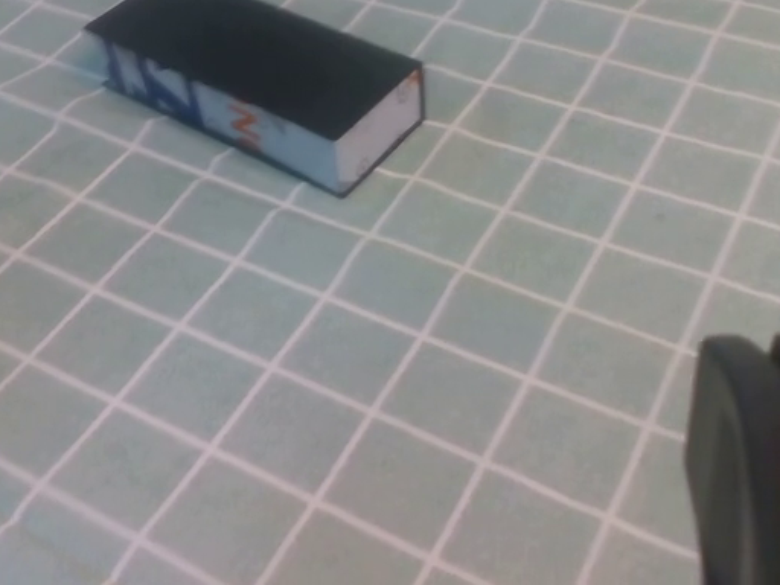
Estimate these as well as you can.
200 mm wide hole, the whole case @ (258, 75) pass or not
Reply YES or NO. YES.
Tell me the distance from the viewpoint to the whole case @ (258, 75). 471 mm.
